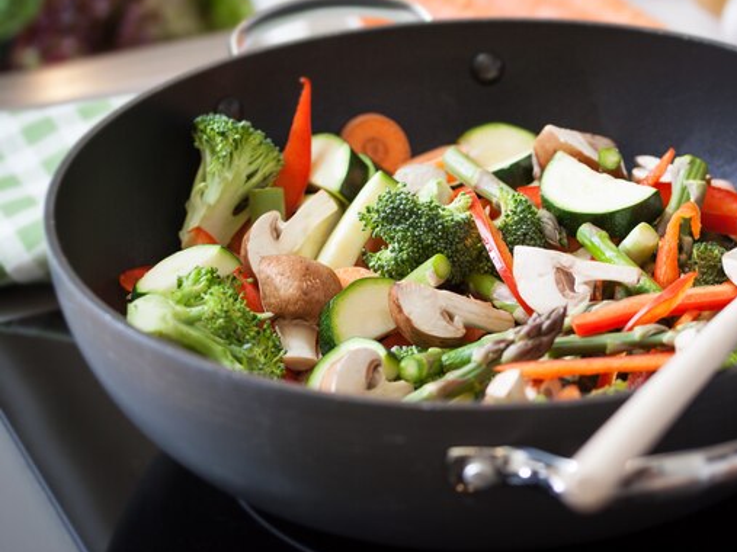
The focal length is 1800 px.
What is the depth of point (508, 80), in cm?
81.9
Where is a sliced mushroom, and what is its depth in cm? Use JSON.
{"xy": [441, 315], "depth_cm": 64.7}
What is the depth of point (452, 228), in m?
0.69
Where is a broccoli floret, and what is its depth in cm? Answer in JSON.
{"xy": [211, 323], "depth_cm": 62.9}
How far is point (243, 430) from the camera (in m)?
0.55
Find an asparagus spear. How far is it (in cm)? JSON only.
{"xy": [494, 355], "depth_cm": 60.3}
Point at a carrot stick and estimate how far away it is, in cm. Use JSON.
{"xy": [586, 365], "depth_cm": 59.6}
